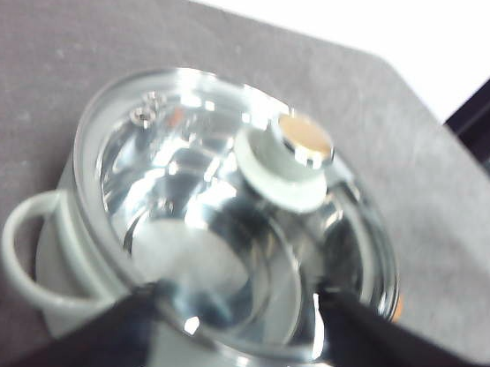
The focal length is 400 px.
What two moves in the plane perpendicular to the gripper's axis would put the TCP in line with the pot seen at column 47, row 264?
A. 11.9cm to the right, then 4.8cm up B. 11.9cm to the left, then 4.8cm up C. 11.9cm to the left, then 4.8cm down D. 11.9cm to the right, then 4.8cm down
C. 11.9cm to the left, then 4.8cm down
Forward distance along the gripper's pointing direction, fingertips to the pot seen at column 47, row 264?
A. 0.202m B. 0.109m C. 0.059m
B. 0.109m
